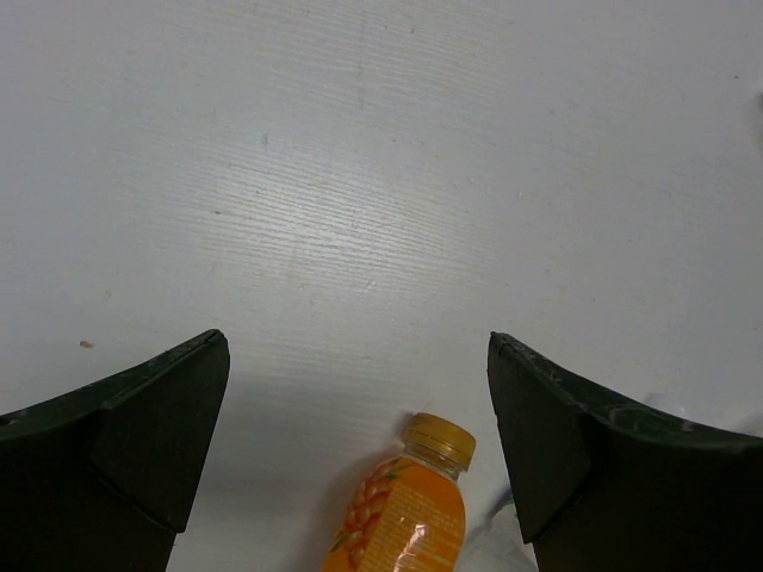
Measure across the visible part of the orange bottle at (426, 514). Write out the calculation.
Physical size ≈ 5.9 cm
Edges: (359, 485), (464, 531)
Apparent size = sqrt((464 - 359)^2 + (531 - 485)^2) = 115 px
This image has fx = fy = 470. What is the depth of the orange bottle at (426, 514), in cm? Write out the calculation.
Distance from the camera = focal length * physical size / apparent size = 470 * 5.9 / 115 = 24.1 cm
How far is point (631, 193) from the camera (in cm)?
32.8
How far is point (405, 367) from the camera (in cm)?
29.0
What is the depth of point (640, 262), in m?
0.328
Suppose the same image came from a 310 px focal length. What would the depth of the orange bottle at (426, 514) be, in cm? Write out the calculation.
Distance from the camera = focal length * physical size / apparent size = 310 * 5.9 / 115 = 15.9 cm
